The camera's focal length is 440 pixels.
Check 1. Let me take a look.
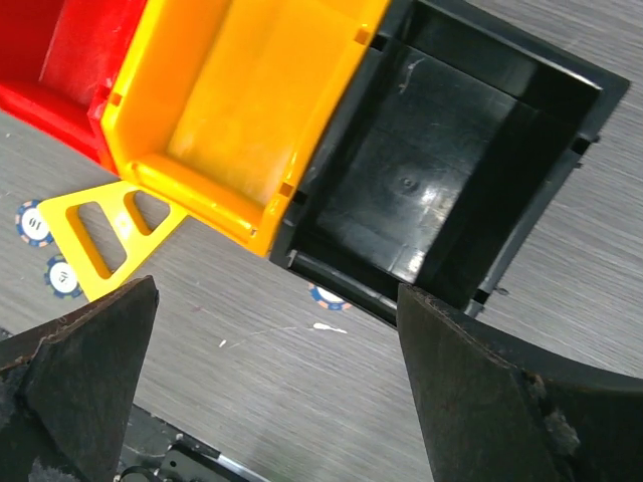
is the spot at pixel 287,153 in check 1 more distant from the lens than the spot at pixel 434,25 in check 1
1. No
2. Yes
2
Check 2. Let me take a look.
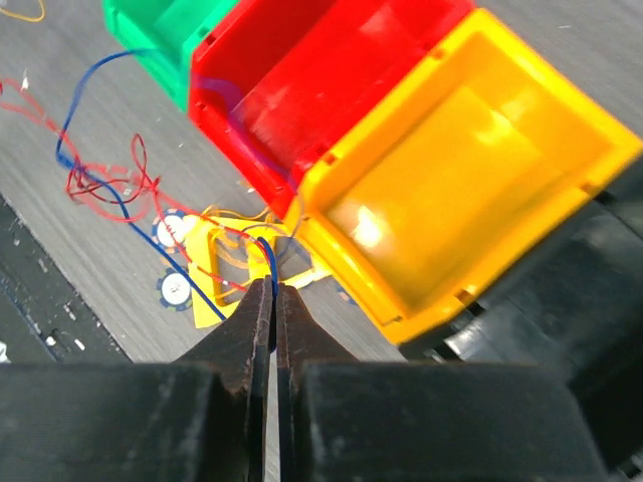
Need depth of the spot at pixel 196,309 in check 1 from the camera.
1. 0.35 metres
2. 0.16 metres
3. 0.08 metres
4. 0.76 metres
1
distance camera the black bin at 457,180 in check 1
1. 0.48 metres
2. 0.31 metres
2
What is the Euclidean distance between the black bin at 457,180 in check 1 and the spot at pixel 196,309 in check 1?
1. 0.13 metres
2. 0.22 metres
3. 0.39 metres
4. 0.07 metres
2
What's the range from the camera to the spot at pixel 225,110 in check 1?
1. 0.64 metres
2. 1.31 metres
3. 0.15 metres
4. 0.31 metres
4
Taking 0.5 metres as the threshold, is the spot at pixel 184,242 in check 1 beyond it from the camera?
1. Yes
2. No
2
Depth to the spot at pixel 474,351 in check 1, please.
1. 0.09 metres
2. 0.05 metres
1
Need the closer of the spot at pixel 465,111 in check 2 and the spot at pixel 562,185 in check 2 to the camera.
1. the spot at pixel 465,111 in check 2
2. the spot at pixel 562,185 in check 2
2
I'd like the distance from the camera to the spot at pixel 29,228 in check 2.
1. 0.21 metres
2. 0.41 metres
2
